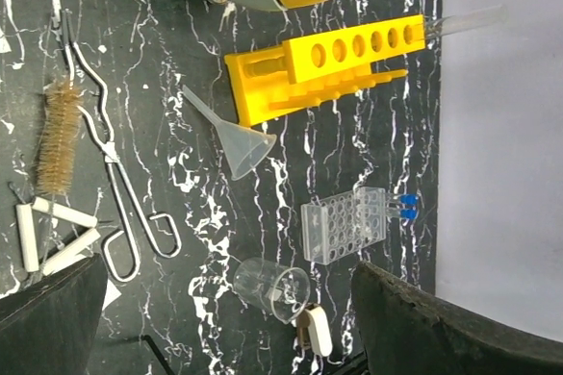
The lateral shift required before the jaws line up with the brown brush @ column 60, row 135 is 13.3 cm to the left.
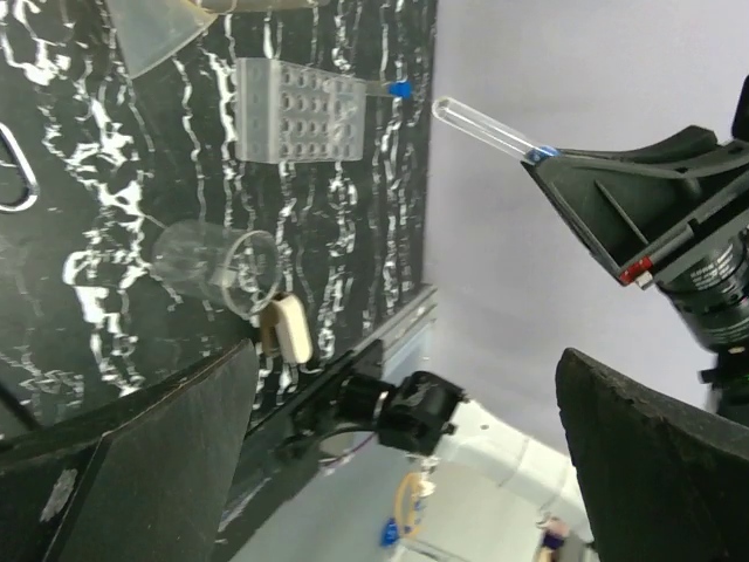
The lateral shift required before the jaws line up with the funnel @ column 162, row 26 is 15.4 cm to the left.
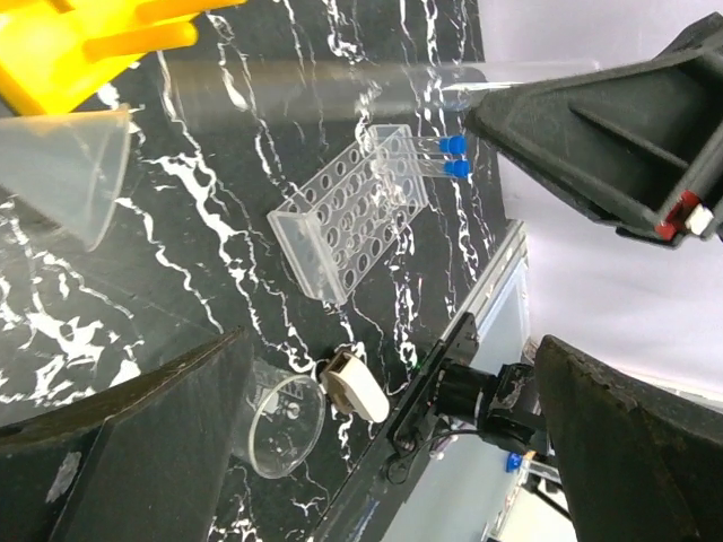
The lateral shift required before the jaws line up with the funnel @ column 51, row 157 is 15.0 cm to the left.
